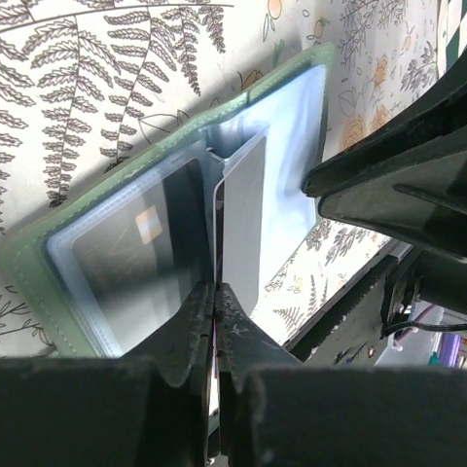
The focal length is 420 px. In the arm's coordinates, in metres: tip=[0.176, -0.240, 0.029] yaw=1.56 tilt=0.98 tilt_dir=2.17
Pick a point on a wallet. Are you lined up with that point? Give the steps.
Wallet: at (197, 214)
Going straight down, the gripper lands at: (183, 278)
Offset right in the picture ≈ 0.007 m
Offset up in the picture ≈ 0.024 m
Picture right, in the arm's axes = (cos(yaw), sin(yaw)) = (cos(1.56), sin(1.56)) = (0.011, 1.000)
Picture up, in the arm's axes = (-sin(yaw), cos(yaw)) = (-1.000, 0.011)
Move = offset right × picture right + offset up × picture up = 0.007 × (0.011, 1.000) + 0.024 × (-1.000, 0.011) = (-0.024, 0.007) m
Target = tip + move = (0.176, -0.240) + (-0.024, 0.007) = (0.152, -0.233) m
Distance to move = √((-0.024)² + 0.007²) = 0.025 m
Lined up (within 0.02 m)? 0.025 ≥ 0.02, so no
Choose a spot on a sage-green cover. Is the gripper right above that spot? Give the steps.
Sage-green cover: at (23, 257)
Going straight down, the gripper lands at: (183, 278)
Offset right in the picture ≈ -0.055 m
Offset up in the picture ≈ 0.026 m
Picture right, in the arm's axes = (cos(yaw), sin(yaw)) = (cos(1.56), sin(1.56)) = (0.011, 1.000)
Picture up, in the arm's axes = (-sin(yaw), cos(yaw)) = (-1.000, 0.011)
Move = offset right × picture right + offset up × picture up = -0.055 × (0.011, 1.000) + 0.026 × (-1.000, 0.011) = (-0.027, -0.055) m
Target = tip + move = (0.176, -0.240) + (-0.027, -0.055) = (0.149, -0.295) m
Distance to move = √((-0.027)² + (-0.055)²) = 0.061 m
Lined up (within 0.02 m)? 0.061 ≥ 0.02, so no
